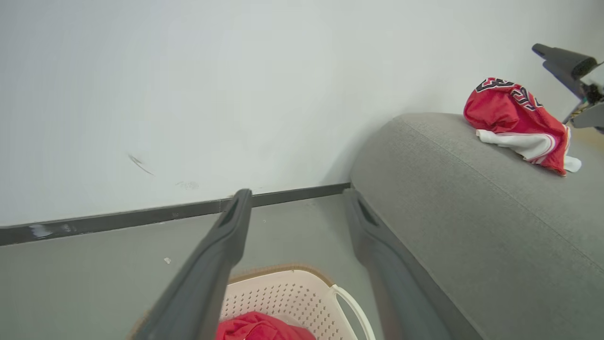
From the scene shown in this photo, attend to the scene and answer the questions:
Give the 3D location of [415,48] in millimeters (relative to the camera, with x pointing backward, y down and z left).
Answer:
(-531, -268, -266)

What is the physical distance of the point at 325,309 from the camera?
375mm

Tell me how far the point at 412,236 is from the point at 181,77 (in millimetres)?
545

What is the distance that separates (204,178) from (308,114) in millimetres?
281

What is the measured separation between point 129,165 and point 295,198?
0.429m

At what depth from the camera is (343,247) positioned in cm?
62.3

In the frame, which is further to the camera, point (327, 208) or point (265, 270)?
point (327, 208)

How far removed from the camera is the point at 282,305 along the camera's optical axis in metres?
0.415

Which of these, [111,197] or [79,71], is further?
[111,197]

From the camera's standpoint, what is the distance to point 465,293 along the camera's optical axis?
1.354 ft

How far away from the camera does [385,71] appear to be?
539 millimetres

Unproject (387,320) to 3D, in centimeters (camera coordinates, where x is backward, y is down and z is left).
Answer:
(-6.4, 4.4, -2.4)

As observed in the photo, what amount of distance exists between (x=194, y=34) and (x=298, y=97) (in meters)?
0.222

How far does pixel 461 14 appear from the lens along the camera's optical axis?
518mm

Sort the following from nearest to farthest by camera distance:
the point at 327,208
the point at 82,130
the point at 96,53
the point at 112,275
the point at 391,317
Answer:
the point at 391,317
the point at 96,53
the point at 82,130
the point at 112,275
the point at 327,208

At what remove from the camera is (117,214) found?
0.491 meters

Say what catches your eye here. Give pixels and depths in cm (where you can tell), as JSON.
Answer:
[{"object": "sofa", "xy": [472, 212], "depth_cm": 39.9}, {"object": "jersey", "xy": [510, 115], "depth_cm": 43.2}, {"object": "red garment", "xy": [257, 330]}]

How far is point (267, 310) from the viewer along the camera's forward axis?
0.409m
